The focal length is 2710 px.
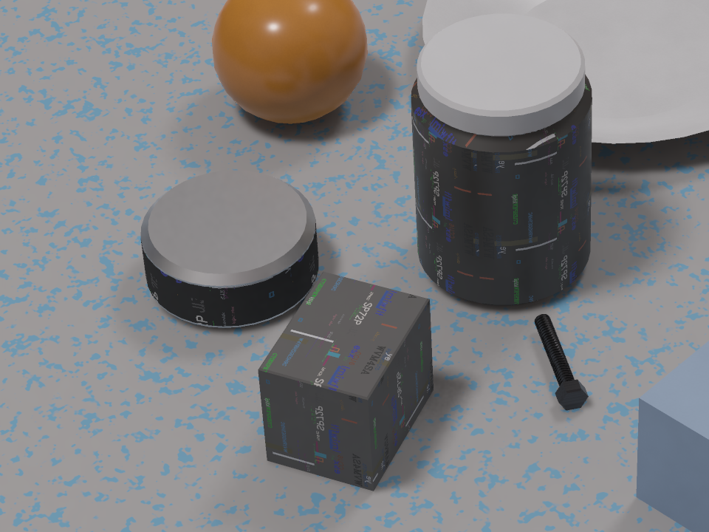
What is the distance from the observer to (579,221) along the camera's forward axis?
4.233 ft

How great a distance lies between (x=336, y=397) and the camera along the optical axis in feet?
3.90

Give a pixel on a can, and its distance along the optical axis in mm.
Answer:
(230, 249), 1296 mm

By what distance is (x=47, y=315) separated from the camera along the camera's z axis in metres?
1.32

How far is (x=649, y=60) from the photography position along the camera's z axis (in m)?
1.44

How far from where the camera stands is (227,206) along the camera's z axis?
132.0cm

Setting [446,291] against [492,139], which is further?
[446,291]

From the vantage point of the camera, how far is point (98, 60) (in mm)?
1471

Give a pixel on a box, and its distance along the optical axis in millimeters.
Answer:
(347, 380), 1190 millimeters

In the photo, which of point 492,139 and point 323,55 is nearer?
point 492,139

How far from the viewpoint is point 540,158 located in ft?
4.08

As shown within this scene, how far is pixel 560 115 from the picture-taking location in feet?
4.07

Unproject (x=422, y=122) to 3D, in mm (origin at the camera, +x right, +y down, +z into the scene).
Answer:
(31, -66, 1256)

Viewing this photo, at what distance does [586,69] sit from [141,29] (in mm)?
247

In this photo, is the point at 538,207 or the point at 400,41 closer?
the point at 538,207

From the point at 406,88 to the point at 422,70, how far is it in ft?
0.61

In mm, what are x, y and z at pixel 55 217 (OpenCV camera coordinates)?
(-151, -24, 1374)

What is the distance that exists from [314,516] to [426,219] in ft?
0.55

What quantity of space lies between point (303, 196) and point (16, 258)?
149 millimetres
